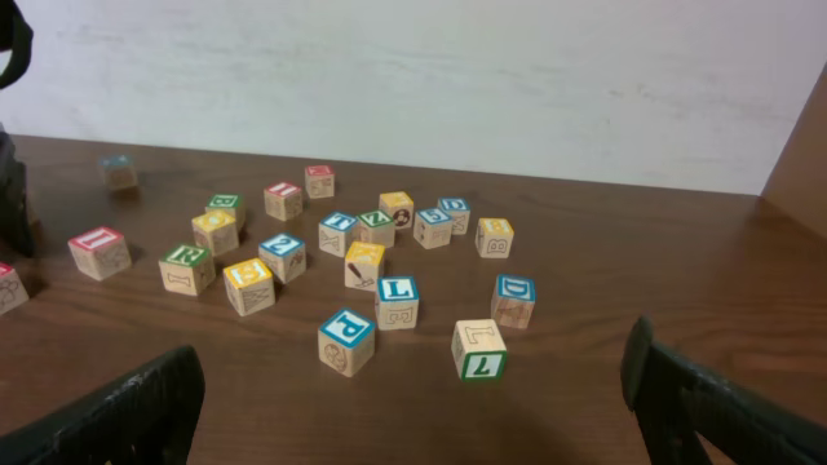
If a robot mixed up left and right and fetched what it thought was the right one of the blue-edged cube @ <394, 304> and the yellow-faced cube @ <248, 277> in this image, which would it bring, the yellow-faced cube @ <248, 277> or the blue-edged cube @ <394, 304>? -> the yellow-faced cube
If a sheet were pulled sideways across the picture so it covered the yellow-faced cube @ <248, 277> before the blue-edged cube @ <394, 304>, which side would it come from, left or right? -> left
